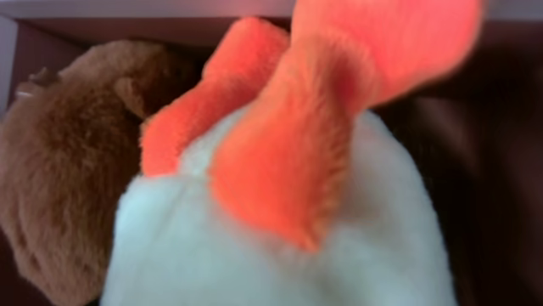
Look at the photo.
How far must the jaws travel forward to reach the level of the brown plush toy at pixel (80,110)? About 0.9 centimetres
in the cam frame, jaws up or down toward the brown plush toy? Up
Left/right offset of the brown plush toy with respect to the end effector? Left by 5.8 centimetres
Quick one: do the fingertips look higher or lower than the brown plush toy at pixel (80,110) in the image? Lower
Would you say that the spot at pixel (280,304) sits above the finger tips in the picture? No
